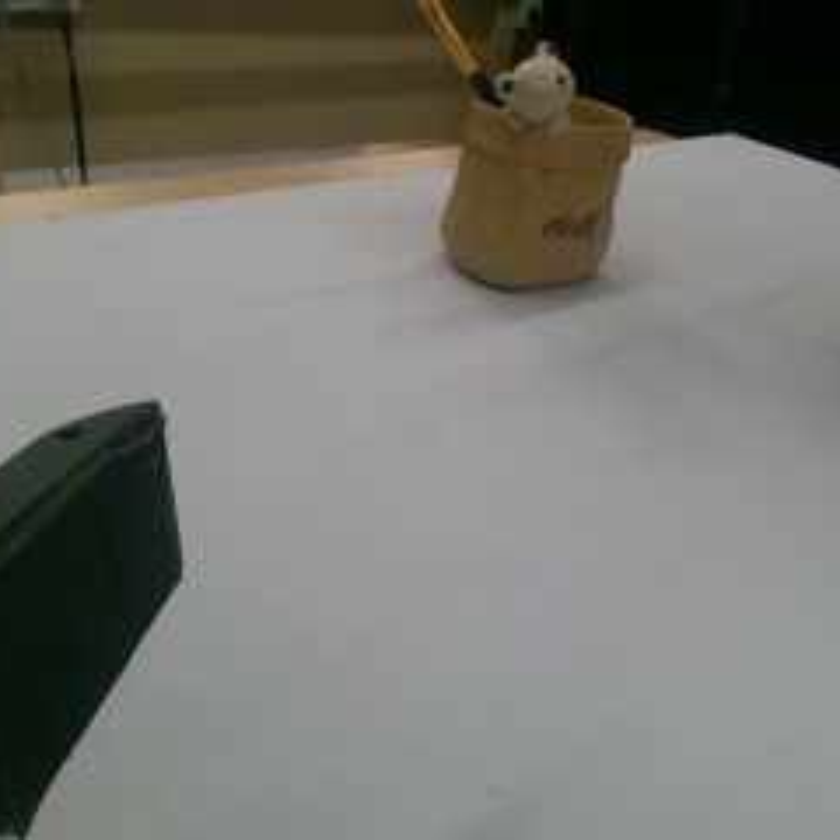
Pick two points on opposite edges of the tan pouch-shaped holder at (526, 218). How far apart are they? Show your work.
Physical span ≈ 7.4 cm
Opposite edges: (455, 174), (609, 207)
Span in the image = √((609 − 455)² + (207 − 174)²) = 157 px
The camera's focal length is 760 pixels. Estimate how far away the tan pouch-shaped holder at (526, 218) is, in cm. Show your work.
Depth = focal length × physical span ÷ span in the image = 760 × 7.4 ÷ 157 = 35.8 cm
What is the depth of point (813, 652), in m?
0.202
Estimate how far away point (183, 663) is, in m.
0.175
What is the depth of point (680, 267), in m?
0.419
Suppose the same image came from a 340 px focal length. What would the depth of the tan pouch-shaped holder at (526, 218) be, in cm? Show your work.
Depth = focal length × physical span ÷ span in the image = 340 × 7.4 ÷ 157 = 16.0 cm
